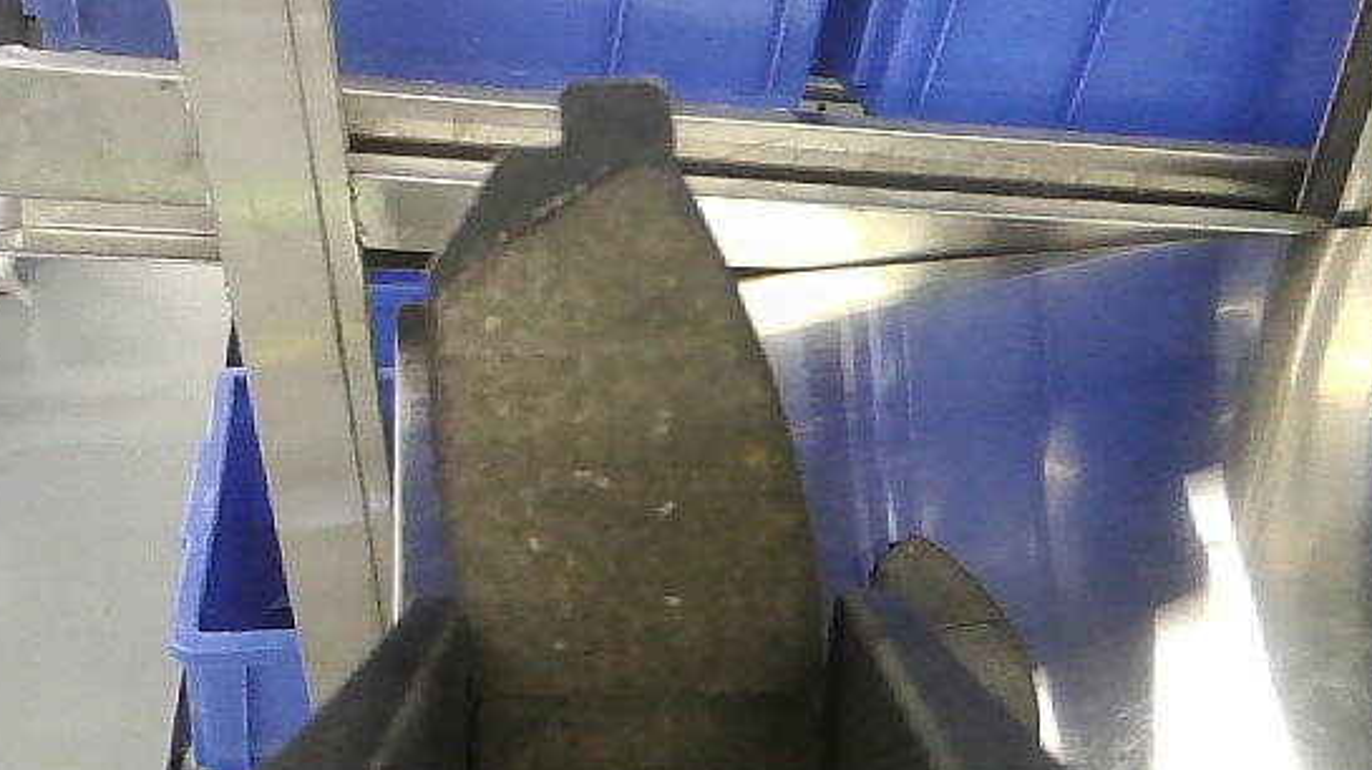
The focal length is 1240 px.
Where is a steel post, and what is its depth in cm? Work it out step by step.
Location: (285, 245)
Endpoints: (221, 261), (356, 240)
Span in pixels = sqrt((356 - 221)^2 + (261 - 240)^2) = 137 px
Real span ≈ 6.2 cm
Distance from the camera = focal length * real span / span in pixels = 1240 * 6.2 / 137 = 56.1 cm
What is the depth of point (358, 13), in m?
0.690
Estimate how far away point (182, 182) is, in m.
0.615
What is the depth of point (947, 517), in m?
0.488
